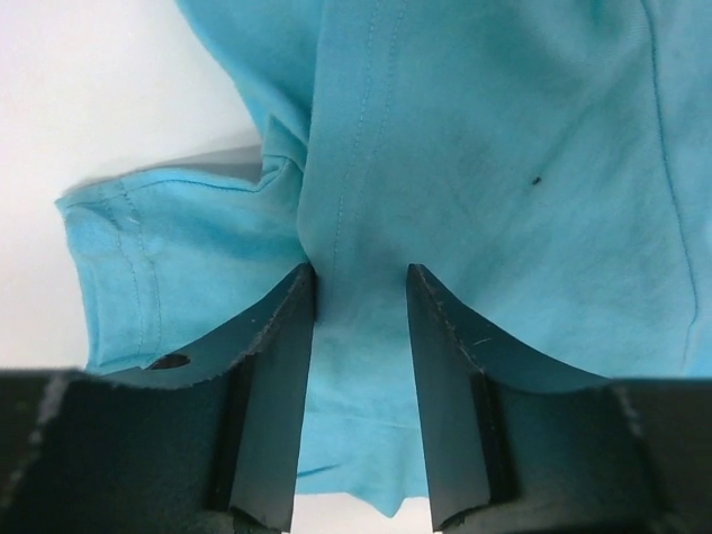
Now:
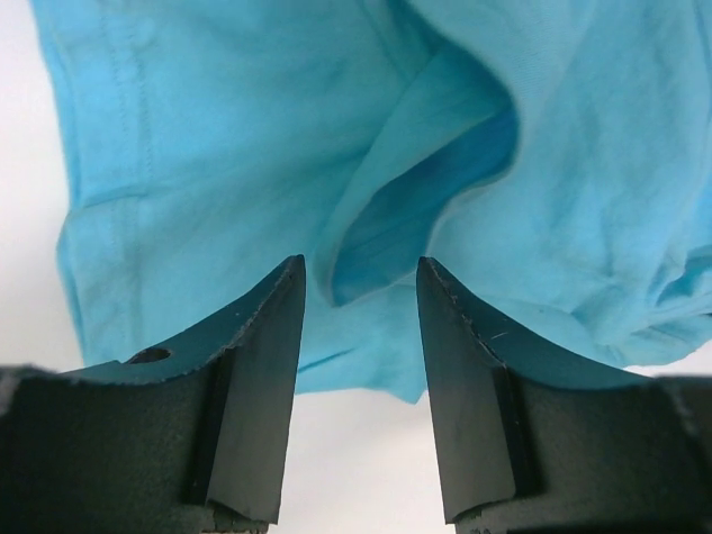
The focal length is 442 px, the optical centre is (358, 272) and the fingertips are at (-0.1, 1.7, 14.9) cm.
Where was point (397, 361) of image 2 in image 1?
[378, 481]
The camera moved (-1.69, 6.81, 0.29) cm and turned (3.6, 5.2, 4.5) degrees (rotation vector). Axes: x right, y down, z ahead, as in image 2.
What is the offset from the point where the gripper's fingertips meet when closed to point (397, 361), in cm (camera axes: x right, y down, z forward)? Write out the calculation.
Match in image 1: (378, 481)
Lens distortion: small
With the camera's turn undone = (378, 481) rotated by (-3.6, -5.2, -4.5) degrees = (356, 515)
Shift in y = 515 - 361 = 154 px
Pixels from centre = 515 - 272 = 243 px
Depth = (focal length · move down - pixels from centre · move ahead) / shift = (442 · 6.81 - 243 · 0.29) / 154 = (3010.02 - 70.47) / 154 = 2939.55 / 154 = 19.1 cm
Right of the camera = (x - centre x) · depth / focal length = (397 - 358) · 19.1 / 442 = 1.7 cm
Down from the camera = (y - centre y) · depth / focal length = (361 - 272) · 19.1 / 442 = 3.8 cm
From the fingertips = (right, down, depth) - fingertips = (1.7, 3.8, 19.1) - (-0.1, 1.7, 14.9) = (1.8, 2.1, 4.2) cm
If I closed now, would that point be between the fingertips? no
